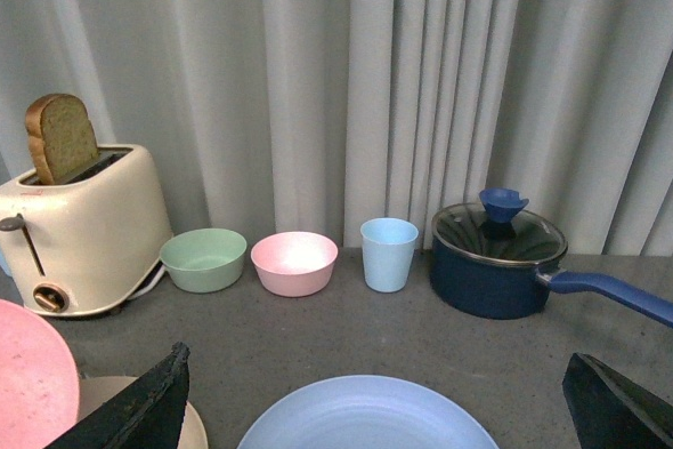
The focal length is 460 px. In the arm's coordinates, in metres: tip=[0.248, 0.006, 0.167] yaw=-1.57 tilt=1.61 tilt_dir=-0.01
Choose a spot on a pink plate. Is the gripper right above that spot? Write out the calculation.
Pink plate: pixel (24, 378)
Going straight down, the gripper lands: below the picture
Error right in the picture ≈ -0.230 m
Error up in the picture ≈ 0.164 m
Picture right, in the arm's axes = (cos(yaw), sin(yaw)) = (cos(-1.57), sin(-1.57)) = (0.001, -1.000)
Picture up, in the arm's axes = (-sin(yaw), cos(yaw)) = (1.000, 0.001)
Move = error right · picture right + error up · picture up = -0.230 · (0.001, -1.000) + 0.164 · (1.000, 0.001) = (0.164, 0.230) m
Goal = tip + move = (0.248, 0.006) + (0.164, 0.230) = (0.412, 0.236) m
Length of the move = √(0.164² + 0.230²) = 0.282 m
Lined up (within 0.02 m)? 0.282 ≥ 0.02, so no
